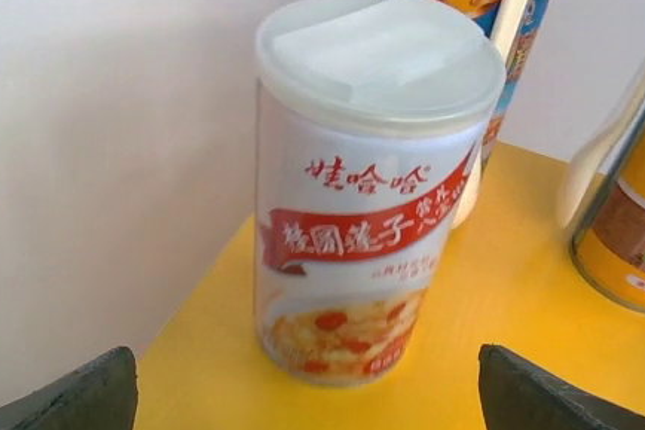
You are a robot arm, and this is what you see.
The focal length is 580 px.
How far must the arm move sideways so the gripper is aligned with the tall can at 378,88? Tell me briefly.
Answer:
Just about 17 mm right.
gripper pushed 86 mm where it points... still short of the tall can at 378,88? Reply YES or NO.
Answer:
NO
